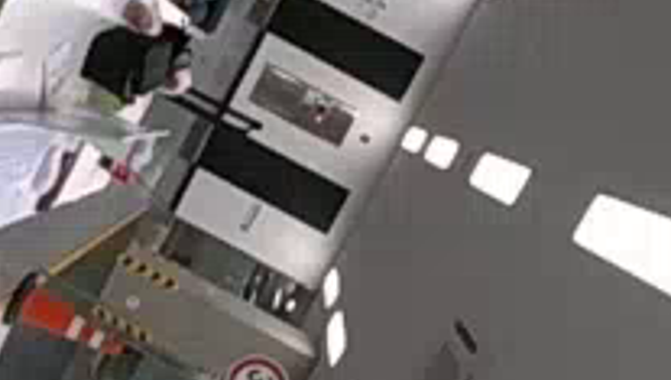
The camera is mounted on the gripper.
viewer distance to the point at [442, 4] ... 31 feet
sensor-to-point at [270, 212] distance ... 31 feet
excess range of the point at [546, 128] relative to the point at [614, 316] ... 6 feet
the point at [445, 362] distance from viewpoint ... 14 feet
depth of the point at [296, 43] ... 31 feet
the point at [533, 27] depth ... 21 feet
